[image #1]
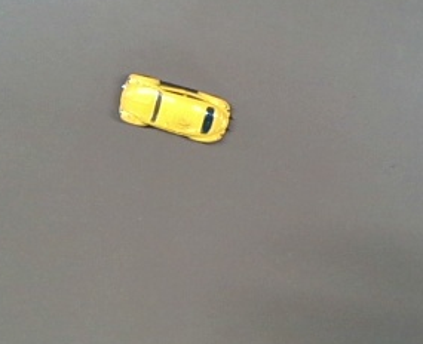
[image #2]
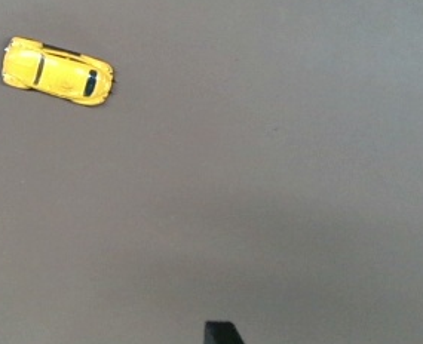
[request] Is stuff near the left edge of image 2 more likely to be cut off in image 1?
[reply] no
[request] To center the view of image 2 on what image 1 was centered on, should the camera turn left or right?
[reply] left
